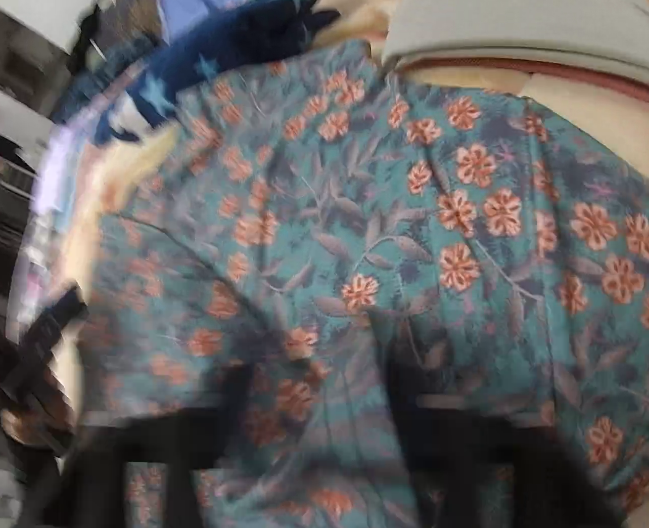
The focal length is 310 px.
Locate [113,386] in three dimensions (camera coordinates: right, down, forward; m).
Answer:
(-0.184, 0.107, 0.213)

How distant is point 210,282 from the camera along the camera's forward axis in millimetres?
186

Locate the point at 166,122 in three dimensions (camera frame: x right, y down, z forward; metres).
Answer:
(-0.166, -0.150, 0.275)

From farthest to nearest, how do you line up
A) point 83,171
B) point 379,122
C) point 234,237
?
1. point 83,171
2. point 234,237
3. point 379,122

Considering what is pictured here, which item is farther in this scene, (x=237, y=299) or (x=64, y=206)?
(x=64, y=206)

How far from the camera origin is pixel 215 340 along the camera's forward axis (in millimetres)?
171

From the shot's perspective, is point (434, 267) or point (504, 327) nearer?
point (504, 327)

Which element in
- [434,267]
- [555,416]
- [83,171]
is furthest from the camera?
[83,171]

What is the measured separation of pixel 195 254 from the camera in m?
0.200

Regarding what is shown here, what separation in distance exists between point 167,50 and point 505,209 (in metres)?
0.303

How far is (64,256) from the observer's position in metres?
0.440

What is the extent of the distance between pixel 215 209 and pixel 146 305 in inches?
3.80

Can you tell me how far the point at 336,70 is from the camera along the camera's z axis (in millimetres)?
176

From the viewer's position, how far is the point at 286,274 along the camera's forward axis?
15.7 centimetres

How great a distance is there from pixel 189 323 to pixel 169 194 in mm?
120

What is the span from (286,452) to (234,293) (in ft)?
0.302

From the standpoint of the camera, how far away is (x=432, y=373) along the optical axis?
0.359 feet

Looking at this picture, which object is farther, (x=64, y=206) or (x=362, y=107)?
(x=64, y=206)

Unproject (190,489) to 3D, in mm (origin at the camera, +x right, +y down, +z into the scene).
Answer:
(-30, 51, 52)

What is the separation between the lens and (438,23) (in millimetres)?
141

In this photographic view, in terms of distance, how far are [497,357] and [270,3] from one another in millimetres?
337

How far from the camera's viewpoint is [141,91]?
0.253 m

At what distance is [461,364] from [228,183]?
0.586 feet
